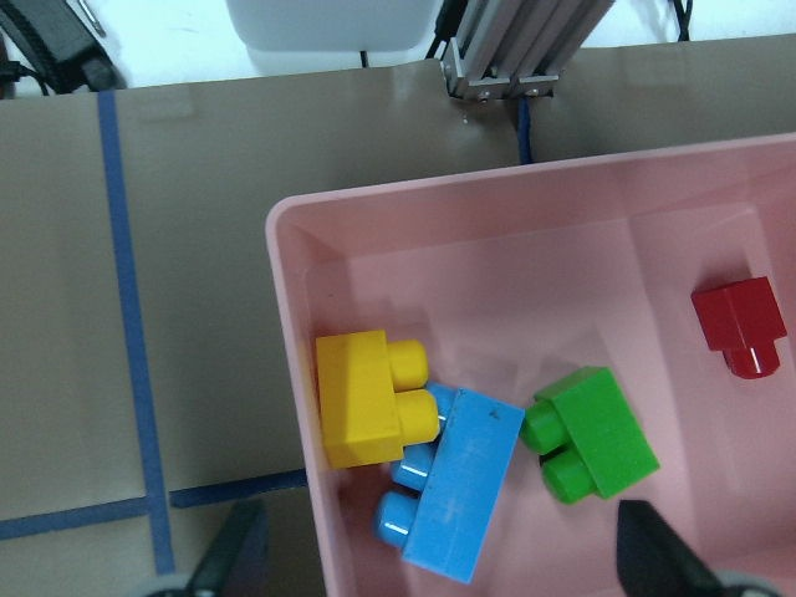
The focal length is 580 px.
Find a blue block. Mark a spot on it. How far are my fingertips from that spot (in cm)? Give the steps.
Where the fingertips would meet: pixel (445, 507), depth: about 16.0 cm
Blue block: pixel (440, 525), depth: about 29.9 cm
Ahead = object depth - fingertip depth = 29.9 - 16.0 = 13.9 cm
Right of the fingertips: about 0.8 cm
Down from the fingertips: about 5.9 cm
Total distance = sqrt(ahead^2 + right^2 + down^2) = sqrt(13.9^2 + 0.8^2 + 5.9^2) = 15.1 cm
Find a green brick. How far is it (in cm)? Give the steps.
Pixel: (581, 423)
Edges: (554, 383), (613, 494)
Span in pixels = sqrt((613 - 554)^2 + (494 - 383)^2) = 126 px
Actual span: about 6.6 cm
Depth = focal length * actual span / span in pixels = 580 * 6.6 / 126 = 30.4 cm
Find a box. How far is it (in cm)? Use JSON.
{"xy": [529, 274], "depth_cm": 35.4}
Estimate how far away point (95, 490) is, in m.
0.31
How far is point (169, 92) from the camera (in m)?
0.34
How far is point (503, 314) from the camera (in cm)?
35.0
